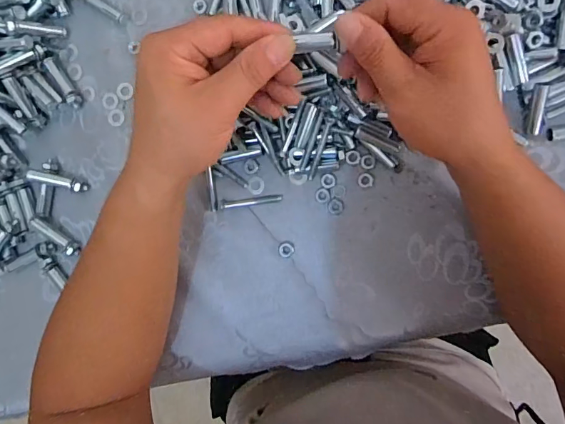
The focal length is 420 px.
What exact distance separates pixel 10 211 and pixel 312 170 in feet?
0.965

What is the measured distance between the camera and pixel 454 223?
0.366 m

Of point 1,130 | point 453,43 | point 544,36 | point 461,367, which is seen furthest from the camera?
point 461,367

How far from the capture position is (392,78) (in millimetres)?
258

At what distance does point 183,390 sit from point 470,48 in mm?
1189

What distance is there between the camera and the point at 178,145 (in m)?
0.266

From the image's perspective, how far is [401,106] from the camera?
10.32 inches

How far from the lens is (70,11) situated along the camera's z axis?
0.406 m

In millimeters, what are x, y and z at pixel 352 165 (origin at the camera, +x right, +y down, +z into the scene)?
(61, -41, 375)

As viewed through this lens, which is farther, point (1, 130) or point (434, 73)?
point (1, 130)

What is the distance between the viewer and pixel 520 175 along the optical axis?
0.272m

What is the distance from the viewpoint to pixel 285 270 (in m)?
0.387

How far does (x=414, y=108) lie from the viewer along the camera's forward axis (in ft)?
0.848

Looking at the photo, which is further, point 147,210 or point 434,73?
point 147,210

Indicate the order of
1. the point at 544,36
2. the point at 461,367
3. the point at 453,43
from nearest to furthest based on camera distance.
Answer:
1. the point at 453,43
2. the point at 544,36
3. the point at 461,367

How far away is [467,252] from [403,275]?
0.058 metres

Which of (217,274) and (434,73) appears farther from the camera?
(217,274)

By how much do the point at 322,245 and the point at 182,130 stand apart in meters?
0.177

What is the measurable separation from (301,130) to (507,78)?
17.0 cm

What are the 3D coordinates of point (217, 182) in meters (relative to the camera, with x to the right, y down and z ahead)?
(-0.060, -0.027, 0.389)

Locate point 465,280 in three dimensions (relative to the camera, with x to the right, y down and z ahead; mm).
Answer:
(159, 59, 369)

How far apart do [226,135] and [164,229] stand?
0.087 metres

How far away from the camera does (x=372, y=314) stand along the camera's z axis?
379mm
